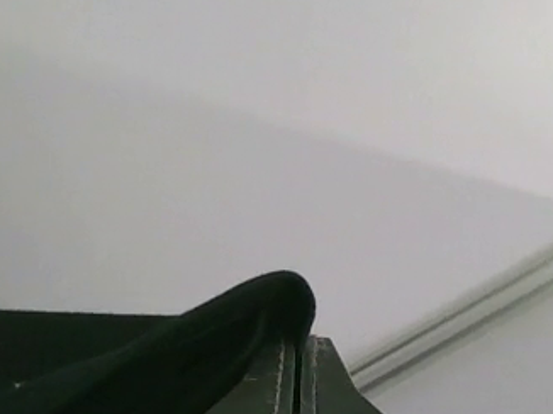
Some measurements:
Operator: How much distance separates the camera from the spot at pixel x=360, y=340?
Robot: 64.8 centimetres
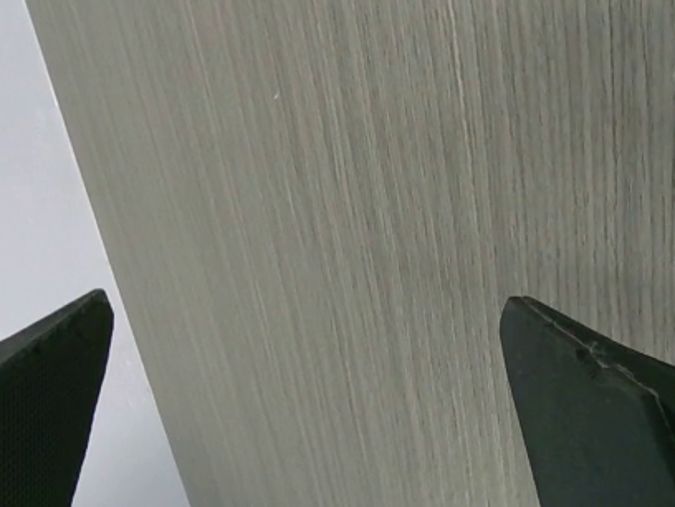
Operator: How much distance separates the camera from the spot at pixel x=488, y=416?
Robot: 29.1 centimetres
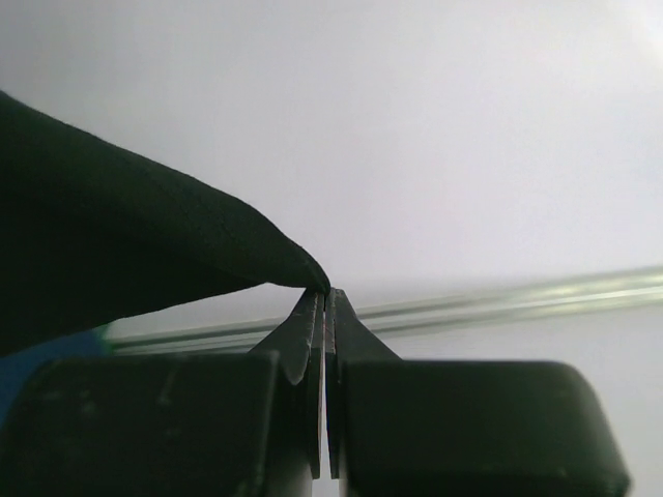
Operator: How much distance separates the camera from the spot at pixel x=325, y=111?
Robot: 35.1 centimetres
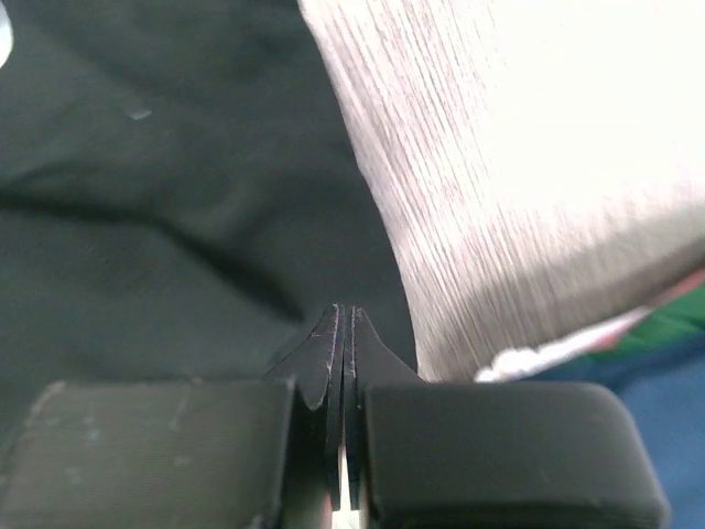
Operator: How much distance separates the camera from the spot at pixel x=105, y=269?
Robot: 17.9 centimetres
